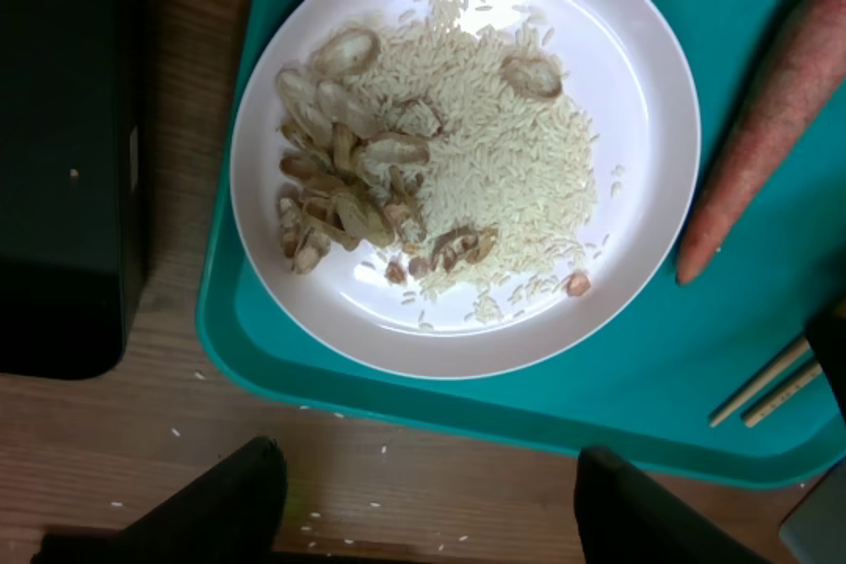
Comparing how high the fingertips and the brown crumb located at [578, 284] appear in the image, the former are lower.
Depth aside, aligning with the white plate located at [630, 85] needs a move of 79 mm right and 54 mm up.
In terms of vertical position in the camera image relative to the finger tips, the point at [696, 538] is further down.
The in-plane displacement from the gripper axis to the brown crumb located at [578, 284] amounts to 72 mm right and 37 mm down.
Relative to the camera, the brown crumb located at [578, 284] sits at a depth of 248 mm.
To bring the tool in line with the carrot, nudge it right.
